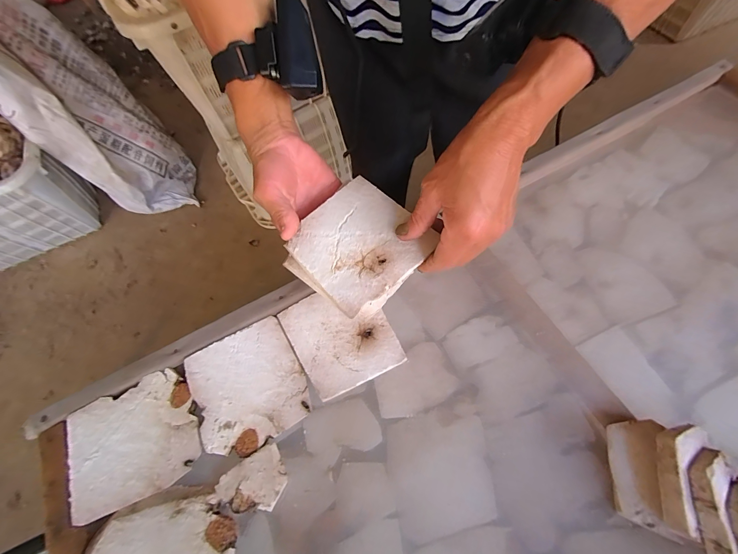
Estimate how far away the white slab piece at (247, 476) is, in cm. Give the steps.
Opposite edges: (215, 486), (285, 486)
Physical size ≈ 6.4 cm
Apparent size = 285 - 215 = 70 px
Focal length ≈ 320 px
Depth = focal length · physical size / apparent size = 320 · 6.4 / 70 = 29.3 cm
